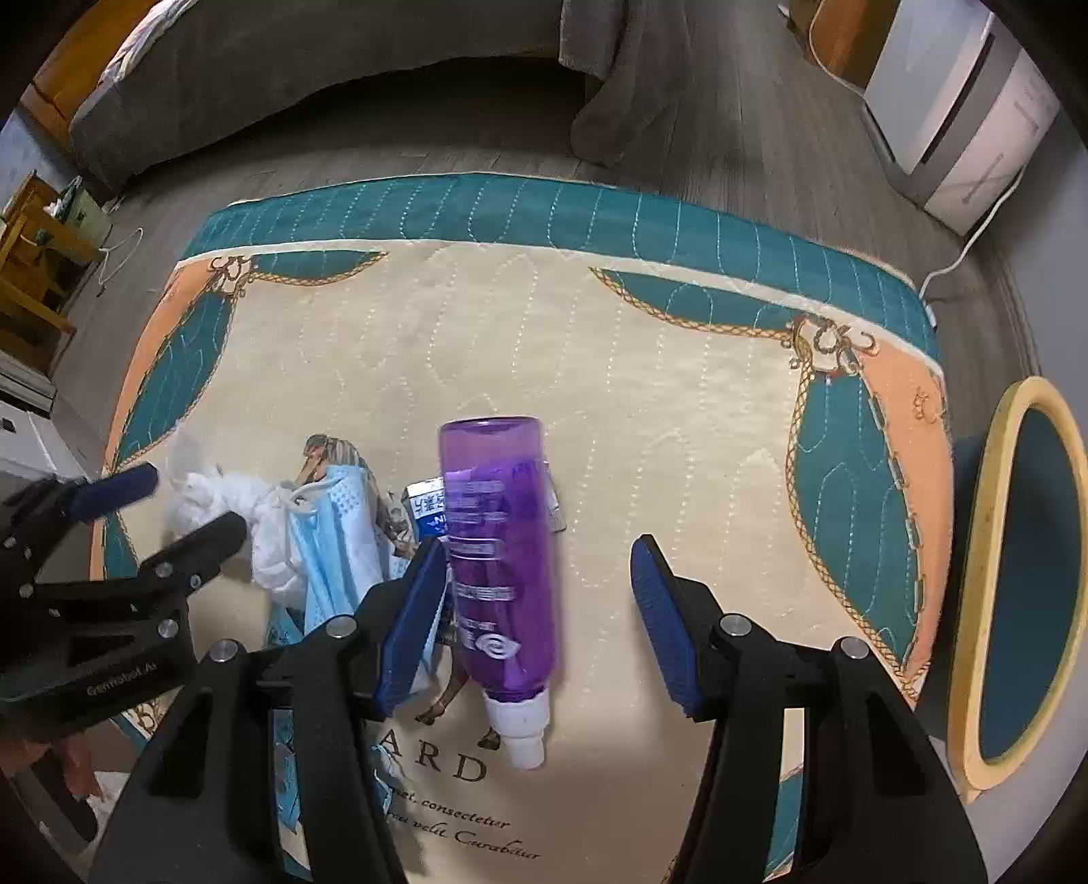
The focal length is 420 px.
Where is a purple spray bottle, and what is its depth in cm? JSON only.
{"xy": [500, 551], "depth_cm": 11.5}
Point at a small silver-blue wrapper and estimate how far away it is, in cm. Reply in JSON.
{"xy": [426, 507], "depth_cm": 14.8}
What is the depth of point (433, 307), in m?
0.175
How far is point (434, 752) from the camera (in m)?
0.133
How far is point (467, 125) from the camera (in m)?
0.540
